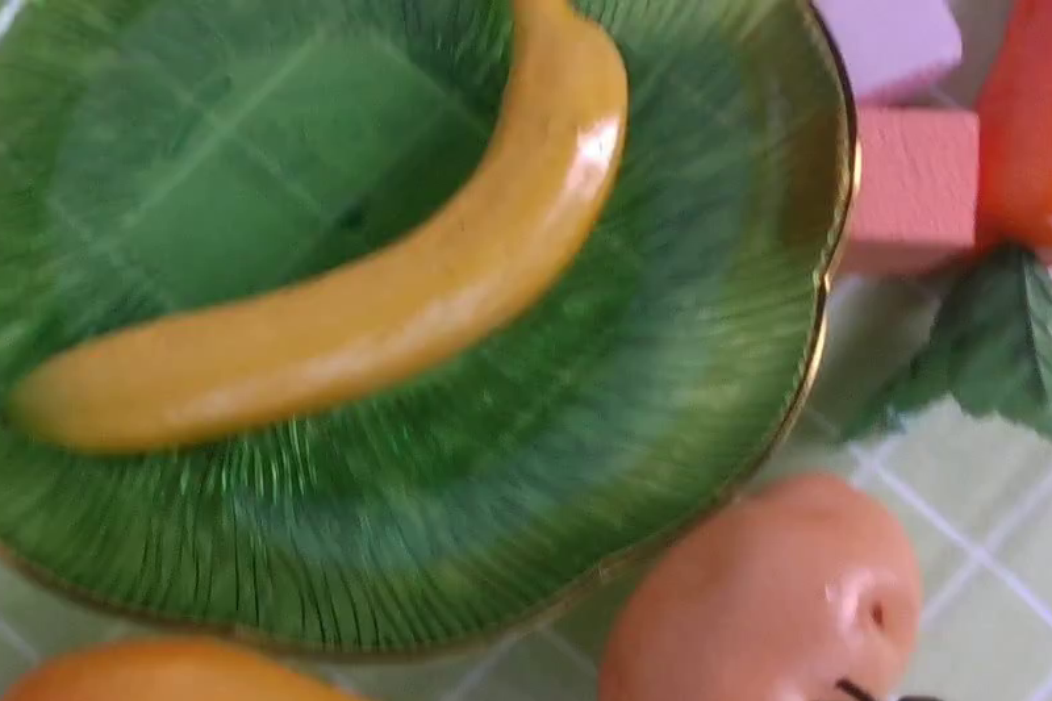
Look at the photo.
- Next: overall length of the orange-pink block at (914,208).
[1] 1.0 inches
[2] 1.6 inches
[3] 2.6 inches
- [2]
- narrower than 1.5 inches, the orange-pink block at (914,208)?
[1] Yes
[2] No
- [1]
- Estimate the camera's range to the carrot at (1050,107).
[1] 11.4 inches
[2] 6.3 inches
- [1]
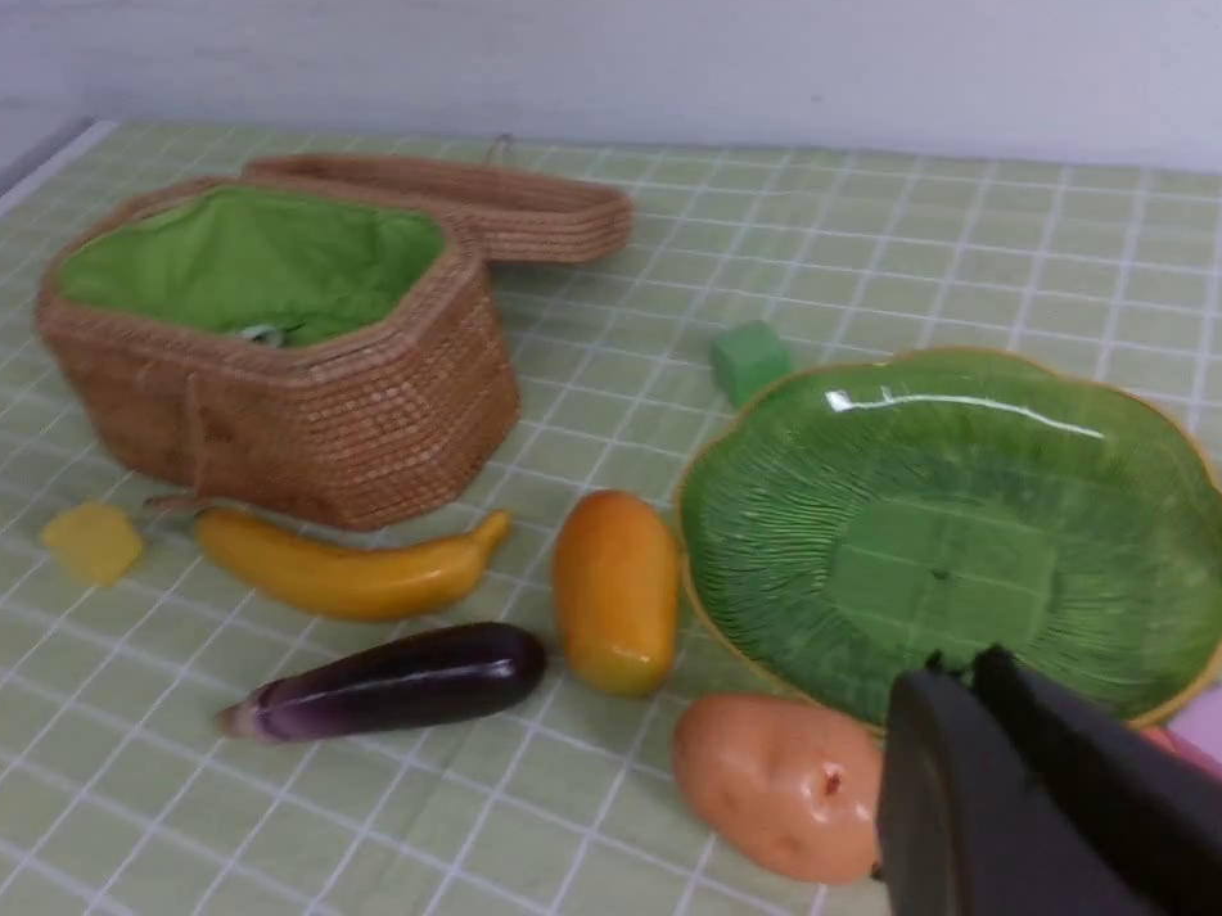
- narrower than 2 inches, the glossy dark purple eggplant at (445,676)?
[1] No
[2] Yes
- [2]
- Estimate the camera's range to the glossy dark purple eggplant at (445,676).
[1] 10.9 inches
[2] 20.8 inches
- [2]
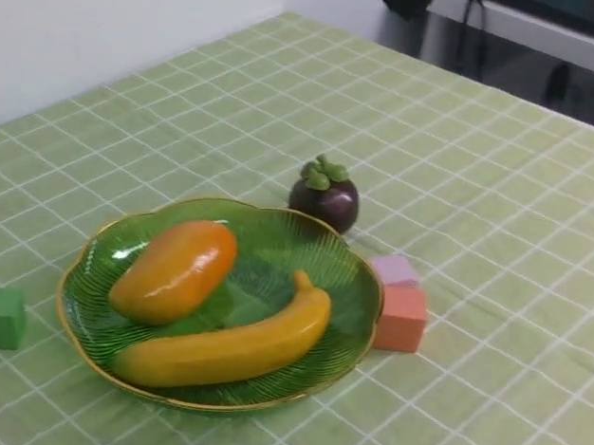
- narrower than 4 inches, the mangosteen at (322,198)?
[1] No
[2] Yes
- [2]
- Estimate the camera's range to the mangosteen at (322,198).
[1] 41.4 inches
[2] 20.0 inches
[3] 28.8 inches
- [3]
